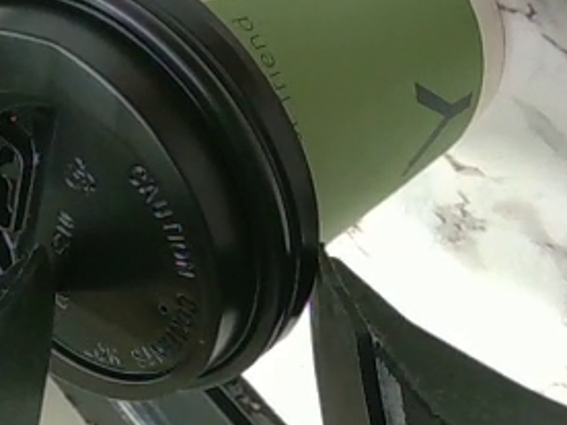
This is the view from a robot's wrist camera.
Which one is farther, camera-wise: the point at [208, 136] or the point at [440, 421]?
A: the point at [208, 136]
B: the point at [440, 421]
A
Please report the distance between the lens and the point at [356, 378].
A: 18.0 centimeters
B: 10.4 centimeters
B
is the camera less than 5 centimeters away from the point at [206, 48]
A: Yes
B: No
B
i need the depth for the point at [224, 46]
A: 23.7 centimeters
B: 12.5 centimeters
C: 44.8 centimeters
B
Which of the point at [329, 397] or the point at [547, 267] is the shorter distance from the camera?
A: the point at [547, 267]
B: the point at [329, 397]
B
Now find how far the point at [329, 397] is from the point at [206, 48].
A: 5.7 centimeters
B: 11.6 centimeters
A
